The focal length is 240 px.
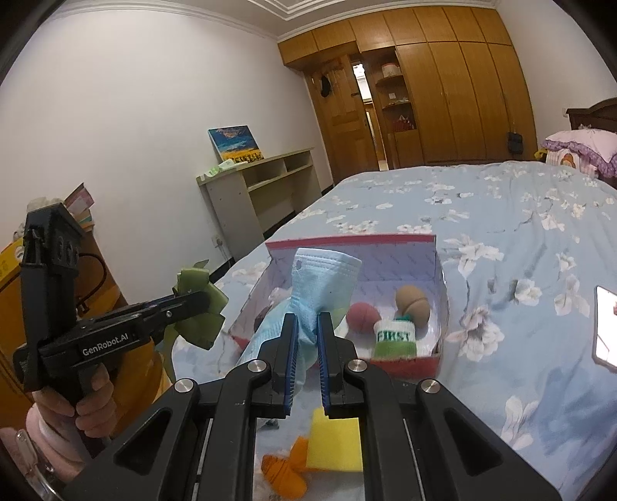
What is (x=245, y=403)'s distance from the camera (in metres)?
0.059

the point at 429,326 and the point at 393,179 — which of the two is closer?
the point at 429,326

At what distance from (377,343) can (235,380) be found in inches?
8.17

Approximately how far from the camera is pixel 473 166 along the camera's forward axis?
106.2cm

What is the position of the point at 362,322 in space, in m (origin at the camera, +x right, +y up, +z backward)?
(0.066, -0.078, -0.281)

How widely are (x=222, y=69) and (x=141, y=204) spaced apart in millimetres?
1507

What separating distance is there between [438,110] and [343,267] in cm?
294.6

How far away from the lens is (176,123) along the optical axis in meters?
1.273

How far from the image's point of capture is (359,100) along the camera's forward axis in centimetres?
253.7

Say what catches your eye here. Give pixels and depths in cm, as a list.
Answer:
- light blue face mask [328,273]: 12.6 cm
- red ball [362,315]: 28.4 cm
- yellow sponge [337,442]: 17.0 cm
- box [349,239]: 34.0 cm
- ribbon [201,312]: 18.1 cm
- tan plush [412,303]: 26.9 cm

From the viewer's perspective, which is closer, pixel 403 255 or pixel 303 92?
pixel 403 255

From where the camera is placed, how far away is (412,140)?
8.075 ft

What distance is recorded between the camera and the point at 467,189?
709mm

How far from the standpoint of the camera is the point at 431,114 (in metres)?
2.097

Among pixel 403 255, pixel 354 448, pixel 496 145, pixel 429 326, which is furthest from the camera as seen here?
pixel 496 145

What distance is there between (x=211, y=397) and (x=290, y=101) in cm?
325.0

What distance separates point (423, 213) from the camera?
0.589 meters

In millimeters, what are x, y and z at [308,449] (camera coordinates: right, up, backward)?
(-1, -176, -167)
